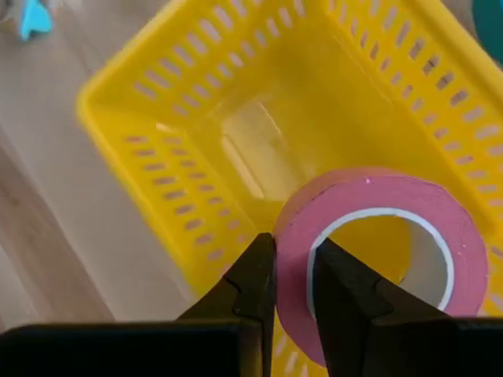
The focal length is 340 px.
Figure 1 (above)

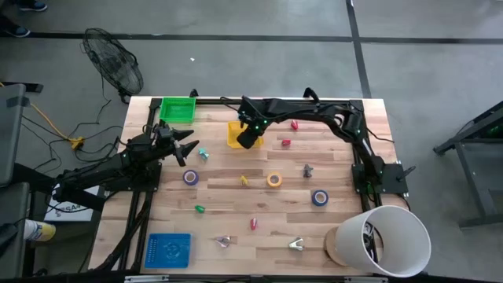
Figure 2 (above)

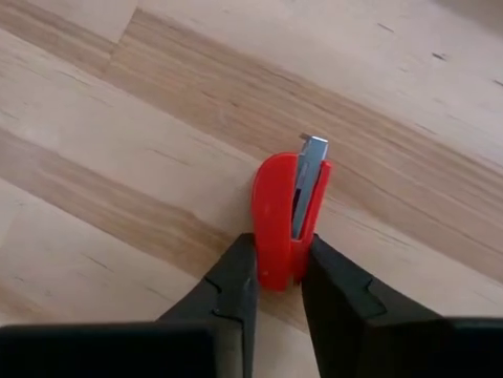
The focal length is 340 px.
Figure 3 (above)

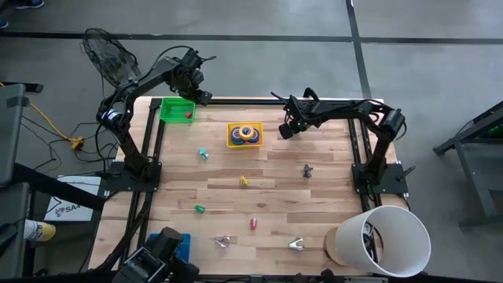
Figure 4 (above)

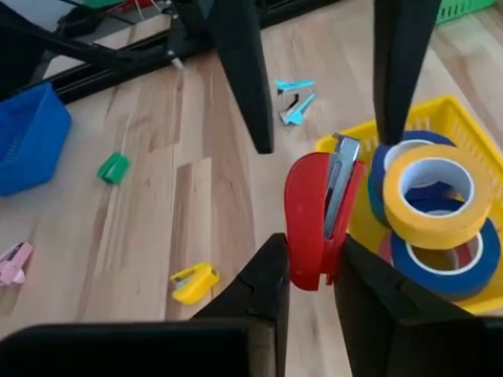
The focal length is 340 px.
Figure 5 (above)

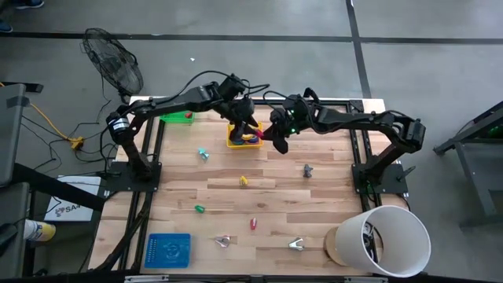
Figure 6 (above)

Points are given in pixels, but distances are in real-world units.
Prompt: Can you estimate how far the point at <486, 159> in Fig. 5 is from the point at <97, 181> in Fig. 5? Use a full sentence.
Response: In the real scene, the point at <97, 181> in Fig. 5 and the point at <486, 159> in Fig. 5 are separated by 417 millimetres, point to point.

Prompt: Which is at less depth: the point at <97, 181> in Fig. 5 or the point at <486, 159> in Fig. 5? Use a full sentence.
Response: In the depth comparison of the point at <97, 181> in Fig. 5 and the point at <486, 159> in Fig. 5, the closer one is the point at <486, 159> in Fig. 5.

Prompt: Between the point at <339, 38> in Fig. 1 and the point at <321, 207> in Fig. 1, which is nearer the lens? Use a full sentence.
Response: Between the point at <321, 207> in Fig. 1 and the point at <339, 38> in Fig. 1, the one that comes first in depth is the point at <321, 207> in Fig. 1.

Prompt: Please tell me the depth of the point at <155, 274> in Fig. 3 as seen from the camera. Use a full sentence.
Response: Looking through the camera, the point at <155, 274> in Fig. 3 is about 106 millimetres away.

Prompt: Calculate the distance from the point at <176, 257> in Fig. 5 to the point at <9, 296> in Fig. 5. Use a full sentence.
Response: distance from the point at <176, 257> in Fig. 5 to the point at <9, 296> in Fig. 5 is roughly 203 millimetres

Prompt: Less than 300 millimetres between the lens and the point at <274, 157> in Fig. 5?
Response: no

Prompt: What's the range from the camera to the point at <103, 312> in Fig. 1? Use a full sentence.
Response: The camera sees the point at <103, 312> in Fig. 1 at a depth of 192 millimetres.

